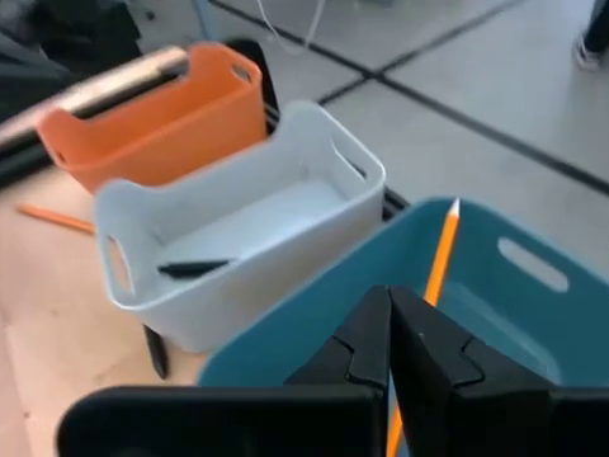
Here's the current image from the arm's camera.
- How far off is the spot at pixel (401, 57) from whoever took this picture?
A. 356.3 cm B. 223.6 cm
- B
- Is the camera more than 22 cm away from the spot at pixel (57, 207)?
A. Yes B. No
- A
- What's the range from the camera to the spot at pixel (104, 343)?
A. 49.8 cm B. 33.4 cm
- B
